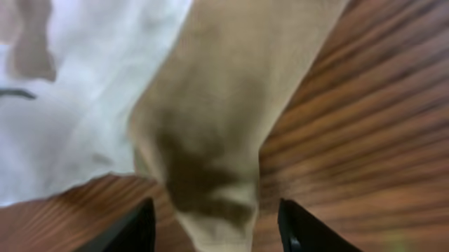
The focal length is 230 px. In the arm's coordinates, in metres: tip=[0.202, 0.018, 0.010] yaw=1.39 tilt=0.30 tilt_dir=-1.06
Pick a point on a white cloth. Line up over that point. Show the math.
White cloth: pixel (66, 145)
Where the gripper would land: (231, 174)
Error right in the image ≈ -0.107 m
Error up in the image ≈ -0.009 m, ignoring height (the point only appears above the landing spot because of the viewpoint)
Image right, in the arm's axes = (cos(yaw), sin(yaw)) = (cos(1.39), sin(1.39)) = (0.180, 0.984)
Image up, in the arm's axes = (-sin(yaw), cos(yaw)) = (-0.984, 0.180)
Move = error right × image right + error up × image up = -0.107 × (0.180, 0.984) + (-0.009) × (-0.984, 0.180) = (-0.010, -0.107) m
Target = tip + move = (0.202, 0.018) + (-0.010, -0.107) = (0.192, -0.089) m
Distance to move = √((-0.010)² + (-0.107)²) = 0.107 m
Lined up before moving (within 0.02 m)? 0.107 ≥ 0.02, so no
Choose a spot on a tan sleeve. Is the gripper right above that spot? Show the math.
Tan sleeve: pixel (212, 102)
Where the gripper would land: (231, 174)
Error right in the image ≈ -0.009 m
Error up in the image ≈ 0.038 m
Image right, in the arm's axes = (cos(yaw), sin(yaw)) = (cos(1.39), sin(1.39)) = (0.180, 0.984)
Image up, in the arm's axes = (-sin(yaw), cos(yaw)) = (-0.984, 0.180)
Move = error right × image right + error up × image up = -0.009 × (0.180, 0.984) + 0.038 × (-0.984, 0.180) = (-0.039, -0.002) m
Target = tip + move = (0.202, 0.018) + (-0.039, -0.002) = (0.163, 0.016) m
Distance to move = √((-0.039)² + (-0.002)²) = 0.039 m
Lined up (within 0.02 m)? 0.039 ≥ 0.02, so no
